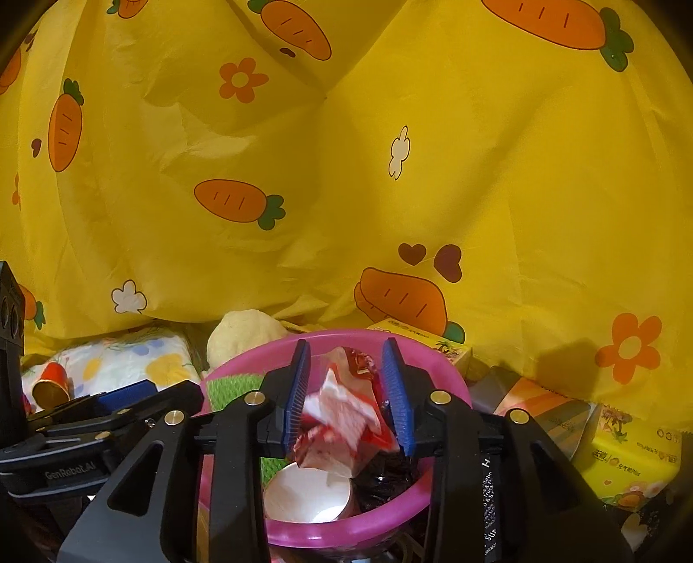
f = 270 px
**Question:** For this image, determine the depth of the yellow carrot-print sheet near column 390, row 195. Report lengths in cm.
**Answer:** 33.5 cm from the camera.

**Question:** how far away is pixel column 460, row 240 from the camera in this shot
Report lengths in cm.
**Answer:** The camera is 29.5 cm from pixel column 460, row 240.

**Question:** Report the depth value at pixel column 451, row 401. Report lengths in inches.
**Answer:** Roughly 2.9 in from the viewpoint.

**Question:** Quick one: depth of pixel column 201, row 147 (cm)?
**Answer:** 37.2 cm.

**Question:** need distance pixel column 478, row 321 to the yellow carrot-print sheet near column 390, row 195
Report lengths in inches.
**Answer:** Best guess: 7.9 in.

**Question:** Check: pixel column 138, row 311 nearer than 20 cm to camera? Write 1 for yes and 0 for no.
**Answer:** 0

